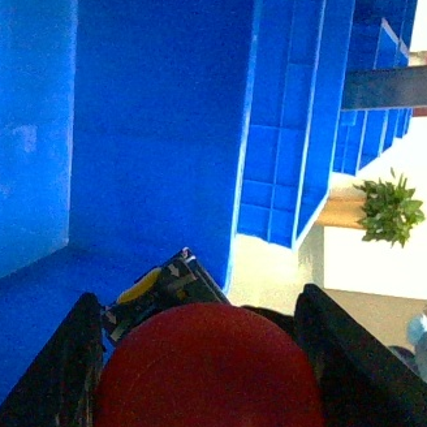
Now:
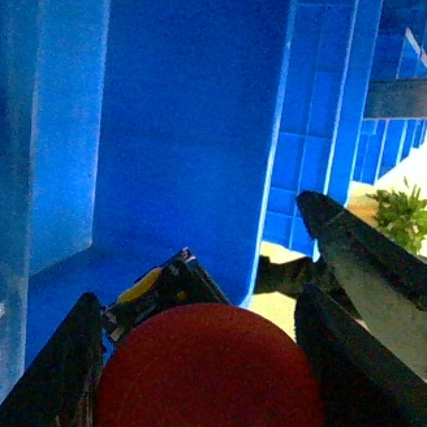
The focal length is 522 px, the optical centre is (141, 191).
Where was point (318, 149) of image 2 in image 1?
[293, 140]
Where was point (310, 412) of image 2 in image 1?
on the gripper
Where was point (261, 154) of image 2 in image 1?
[233, 146]
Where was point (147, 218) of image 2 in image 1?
[124, 214]
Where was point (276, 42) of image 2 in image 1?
[243, 35]
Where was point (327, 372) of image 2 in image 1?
on the gripper
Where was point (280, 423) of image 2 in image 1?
on the gripper
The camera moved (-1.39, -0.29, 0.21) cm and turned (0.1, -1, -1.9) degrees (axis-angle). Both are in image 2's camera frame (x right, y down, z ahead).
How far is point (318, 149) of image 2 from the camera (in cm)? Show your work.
Match in image 1: (293, 140)
Lens distortion: small
Corrected for the turn = (293, 140) rotated by (-0.1, 1, 1.9) degrees = (305, 146)
Disparity in x = 305 - 318 = -13 px
Pixels from centre = 305 - 141 = 164 px
Depth = (focal length * move right - pixels from centre * move ahead) / disparity = (522 * (-1.39) - 164 * 0.21) / (-13) = (-725.58 - 34.44) / (-13) = -760.02 / (-13) = 58.5 cm
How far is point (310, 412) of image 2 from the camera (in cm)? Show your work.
Match in image 1: it moves with the camera, so can't triangulate
Depth by eye ~ 7.9 cm
